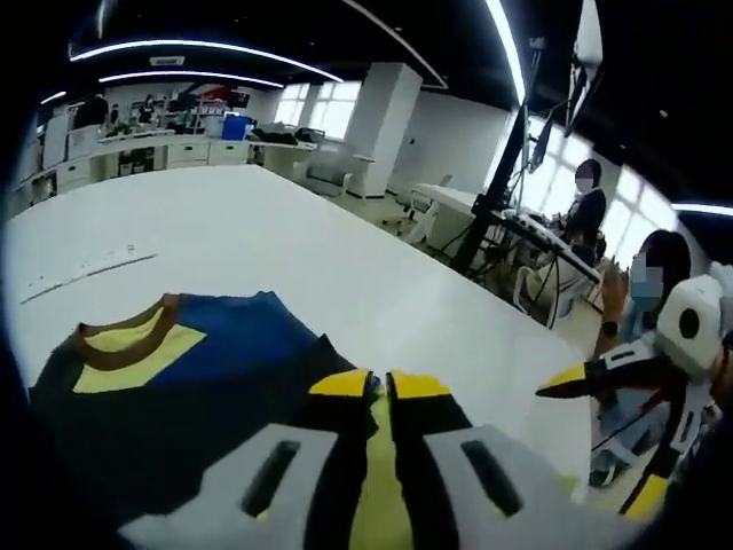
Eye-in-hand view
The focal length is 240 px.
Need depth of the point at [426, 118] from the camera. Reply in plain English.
The point at [426, 118] has a depth from the camera of 437.7 cm.
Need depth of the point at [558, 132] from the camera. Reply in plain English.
The point at [558, 132] has a depth from the camera of 295.2 cm.
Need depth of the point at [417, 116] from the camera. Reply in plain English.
The point at [417, 116] has a depth from the camera of 446.2 cm.
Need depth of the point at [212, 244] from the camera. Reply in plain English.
The point at [212, 244] has a depth from the camera of 28.8 cm.
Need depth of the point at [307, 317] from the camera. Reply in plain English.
The point at [307, 317] has a depth from the camera of 23.7 cm.
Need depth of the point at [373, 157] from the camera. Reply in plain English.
The point at [373, 157] has a depth from the camera of 401.4 cm.
